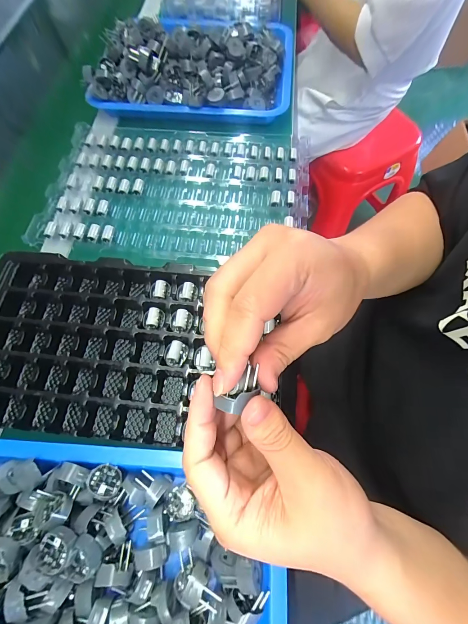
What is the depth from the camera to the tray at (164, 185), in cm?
40.6
